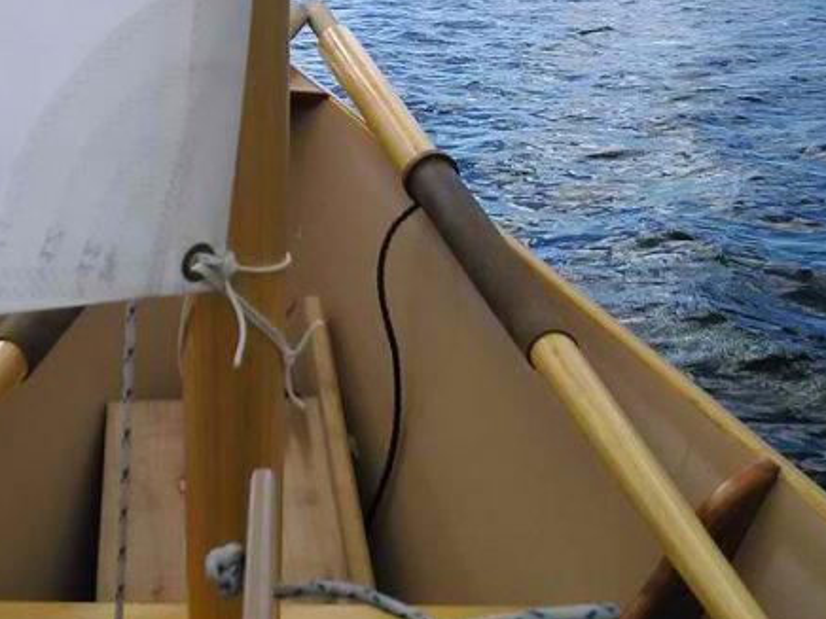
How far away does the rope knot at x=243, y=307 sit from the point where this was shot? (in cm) 120.6 cm.
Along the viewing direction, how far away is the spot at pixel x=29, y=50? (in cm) 106.2 cm.
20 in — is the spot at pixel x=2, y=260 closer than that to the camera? Nope.
